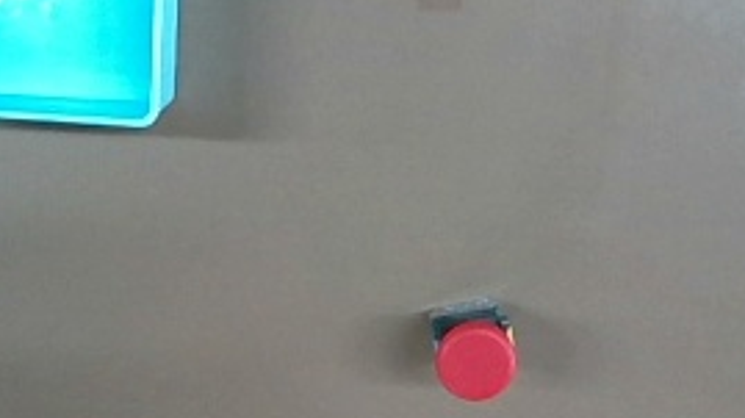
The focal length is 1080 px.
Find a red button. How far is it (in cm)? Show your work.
Location: (472, 361)
Endpoints: (476, 319), (476, 400)
Span in pixels = 400 - 319 = 81 px
True span ≈ 3.8 cm
Distance = focal length * true span / span in pixels = 1080 * 3.8 / 81 = 50.7 cm
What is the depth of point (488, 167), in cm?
57.5
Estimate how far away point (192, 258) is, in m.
0.57
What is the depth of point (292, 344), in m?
0.58
